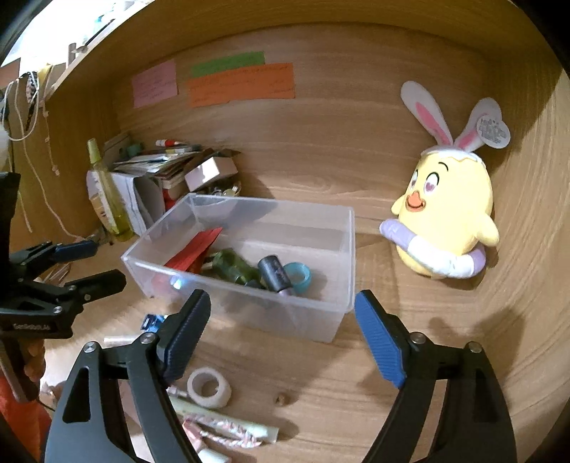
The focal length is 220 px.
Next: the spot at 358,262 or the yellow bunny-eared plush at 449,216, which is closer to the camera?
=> the yellow bunny-eared plush at 449,216
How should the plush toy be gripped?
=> Gently, around its soft body
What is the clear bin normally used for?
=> It is used to hold and store loose items.
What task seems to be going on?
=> Sorting or tidying items on a table
